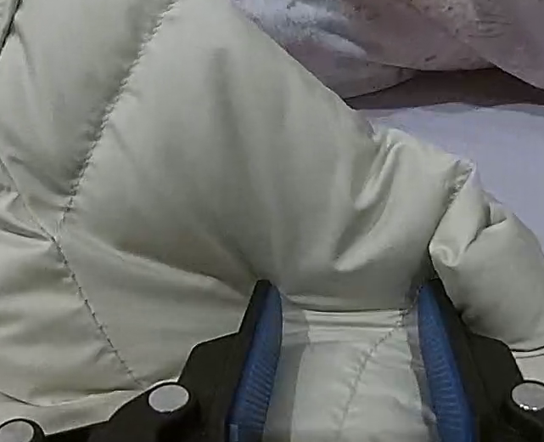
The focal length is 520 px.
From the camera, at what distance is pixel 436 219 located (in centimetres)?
11.3

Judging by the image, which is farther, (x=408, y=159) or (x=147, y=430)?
(x=408, y=159)

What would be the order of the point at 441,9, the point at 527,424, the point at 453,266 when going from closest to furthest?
the point at 527,424
the point at 453,266
the point at 441,9

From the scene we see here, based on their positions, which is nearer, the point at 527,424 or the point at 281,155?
the point at 527,424

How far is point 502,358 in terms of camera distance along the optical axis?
8.5cm

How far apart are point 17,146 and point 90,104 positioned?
0.020 metres

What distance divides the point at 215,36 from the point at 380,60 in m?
0.107

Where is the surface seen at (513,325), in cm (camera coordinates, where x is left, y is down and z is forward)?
(-5.1, 2.4, 10.3)

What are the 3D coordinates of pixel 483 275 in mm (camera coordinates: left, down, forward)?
(-43, 12, 101)

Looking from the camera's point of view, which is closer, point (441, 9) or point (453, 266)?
point (453, 266)

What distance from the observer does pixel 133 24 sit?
0.109 meters

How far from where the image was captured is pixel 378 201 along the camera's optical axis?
0.114m

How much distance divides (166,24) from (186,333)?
0.225ft

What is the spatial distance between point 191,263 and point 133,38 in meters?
0.051

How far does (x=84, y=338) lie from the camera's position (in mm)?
108

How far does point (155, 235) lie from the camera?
11.2cm

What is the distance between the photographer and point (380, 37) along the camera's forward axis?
188 mm

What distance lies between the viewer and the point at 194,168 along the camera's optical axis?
0.109 m

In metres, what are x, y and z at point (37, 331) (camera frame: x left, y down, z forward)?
(0.052, 0.025, 0.105)

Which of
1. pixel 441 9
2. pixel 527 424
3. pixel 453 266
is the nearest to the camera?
pixel 527 424

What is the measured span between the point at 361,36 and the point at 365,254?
109mm

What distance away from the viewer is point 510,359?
0.085m

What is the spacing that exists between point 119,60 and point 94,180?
0.027 meters
